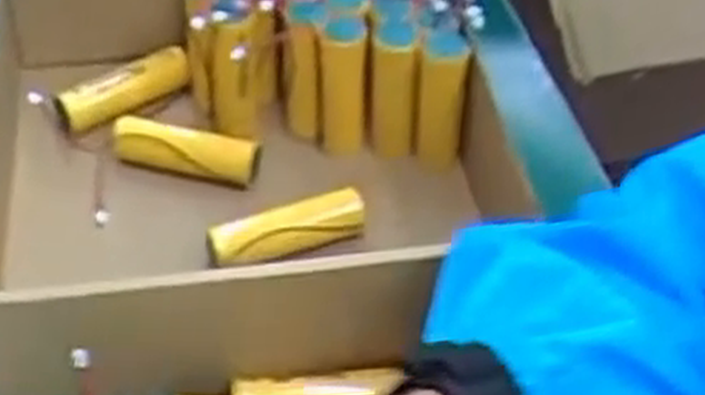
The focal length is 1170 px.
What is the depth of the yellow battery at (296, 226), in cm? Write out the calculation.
Edges: (209, 252), (364, 206)
Real span ≈ 7.3 cm
Span in the image = √((364 − 209)² + (252 − 206)²) = 162 px
Depth = focal length × real span / span in the image = 1170 × 7.3 / 162 = 52.7 cm
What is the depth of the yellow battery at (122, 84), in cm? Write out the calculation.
Edges: (61, 117), (188, 62)
Real span ≈ 7.1 cm
Span in the image = √((188 − 61)² + (117 − 62)²) = 138 px
Depth = focal length × real span / span in the image = 1170 × 7.1 / 138 = 60.2 cm
